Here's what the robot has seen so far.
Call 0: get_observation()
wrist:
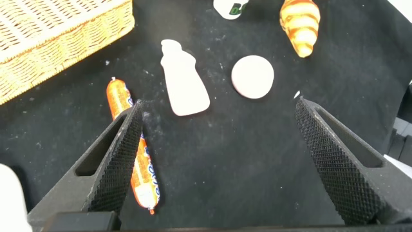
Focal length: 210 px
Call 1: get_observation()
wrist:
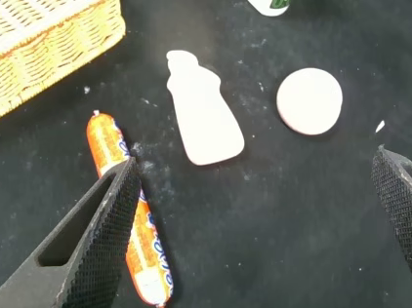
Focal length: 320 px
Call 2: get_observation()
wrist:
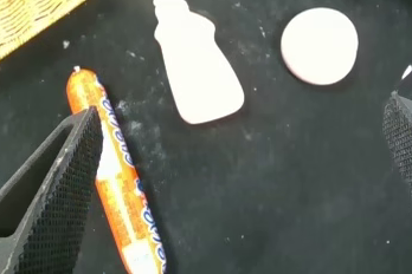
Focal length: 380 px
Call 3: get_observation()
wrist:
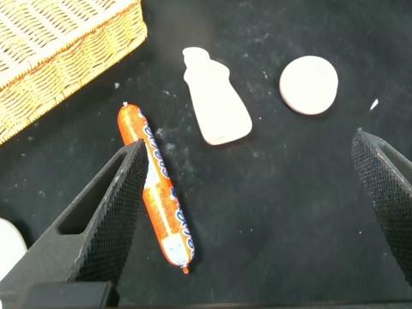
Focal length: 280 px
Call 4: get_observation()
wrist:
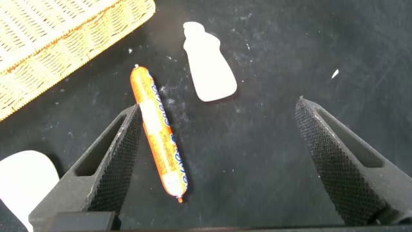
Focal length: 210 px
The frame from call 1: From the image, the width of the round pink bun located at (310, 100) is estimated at 6.7 cm.
